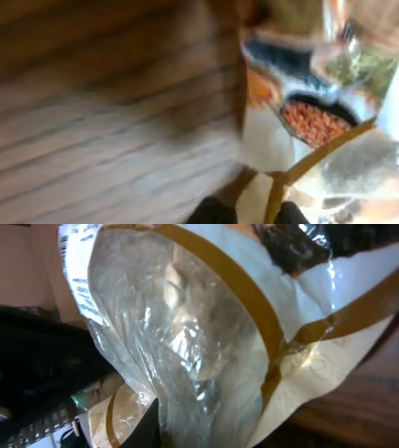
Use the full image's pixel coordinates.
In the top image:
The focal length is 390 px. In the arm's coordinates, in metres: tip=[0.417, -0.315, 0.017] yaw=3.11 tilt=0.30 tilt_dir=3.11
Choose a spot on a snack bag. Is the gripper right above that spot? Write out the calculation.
Snack bag: at (346, 33)
Where the gripper would land: (227, 170)
Offset right in the picture ≈ 0.023 m
Offset up in the picture ≈ 0.045 m
Picture right, in the arm's axes = (cos(yaw), sin(yaw)) = (cos(3.11), sin(3.11)) = (-1.000, 0.032)
Picture up, in the arm's axes = (-sin(yaw), cos(yaw)) = (-0.032, -1.000)
Move = offset right × picture right + offset up × picture up = 0.023 × (-1.000, 0.032) + 0.045 × (-0.032, -1.000) = (-0.024, -0.044) m
New position = tip + move = (0.417, -0.315) + (-0.024, -0.044) = (0.393, -0.359) m
Distance to move = √((-0.024)² + (-0.044)²) = 0.050 m
Lined up (within 0.02 m)? 0.050 ≥ 0.02, so no
